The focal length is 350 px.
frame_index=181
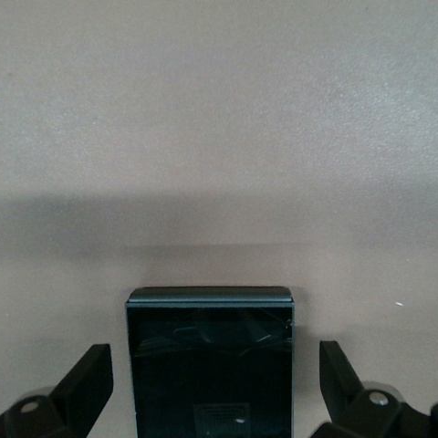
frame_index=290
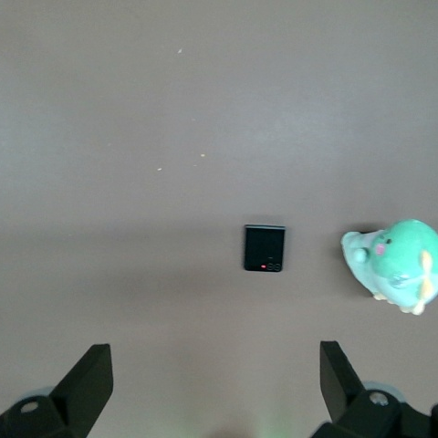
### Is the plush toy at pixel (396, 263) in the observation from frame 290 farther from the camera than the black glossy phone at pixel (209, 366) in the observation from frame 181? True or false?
True.

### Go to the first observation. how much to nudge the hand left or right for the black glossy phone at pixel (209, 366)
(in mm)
left 2

